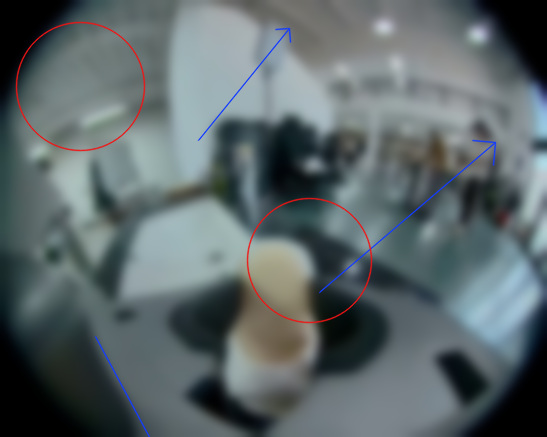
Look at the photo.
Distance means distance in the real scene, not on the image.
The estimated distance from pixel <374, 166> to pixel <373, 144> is 87 centimetres.
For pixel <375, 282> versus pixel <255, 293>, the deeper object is pixel <375, 282>.
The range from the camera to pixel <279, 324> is 9 centimetres.
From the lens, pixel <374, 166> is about 428 centimetres away.
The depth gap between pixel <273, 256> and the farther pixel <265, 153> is 138 centimetres.
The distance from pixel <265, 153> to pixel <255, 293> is 161 centimetres.
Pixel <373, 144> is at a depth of 386 centimetres.
